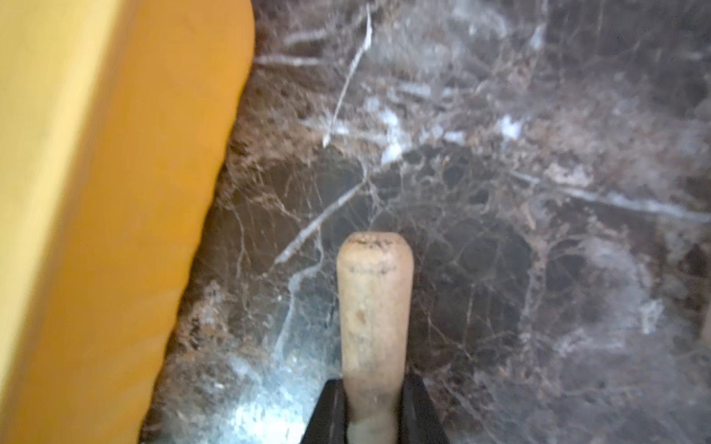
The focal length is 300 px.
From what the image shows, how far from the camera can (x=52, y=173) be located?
0.058 m

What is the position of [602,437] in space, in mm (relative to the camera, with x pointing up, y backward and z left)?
(-69, -100, -85)

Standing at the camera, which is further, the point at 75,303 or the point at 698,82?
the point at 698,82

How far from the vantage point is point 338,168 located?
0.390ft

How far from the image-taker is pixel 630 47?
106 millimetres

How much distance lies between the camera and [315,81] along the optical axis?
122mm

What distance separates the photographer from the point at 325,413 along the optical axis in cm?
7.9

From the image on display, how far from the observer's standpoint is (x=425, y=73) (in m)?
0.116

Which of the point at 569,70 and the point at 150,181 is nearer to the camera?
the point at 150,181

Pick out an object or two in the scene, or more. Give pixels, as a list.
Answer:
- box wall (77,188)

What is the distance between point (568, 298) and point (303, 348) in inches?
3.86

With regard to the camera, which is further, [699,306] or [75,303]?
[699,306]

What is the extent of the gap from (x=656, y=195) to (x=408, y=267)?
0.315 ft

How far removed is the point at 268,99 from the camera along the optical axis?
0.125 meters

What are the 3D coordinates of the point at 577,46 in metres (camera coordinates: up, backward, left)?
(0.060, -0.109, -0.082)

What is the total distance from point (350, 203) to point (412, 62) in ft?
0.185

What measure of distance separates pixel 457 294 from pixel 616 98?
0.087m

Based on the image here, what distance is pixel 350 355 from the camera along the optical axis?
8.3 cm
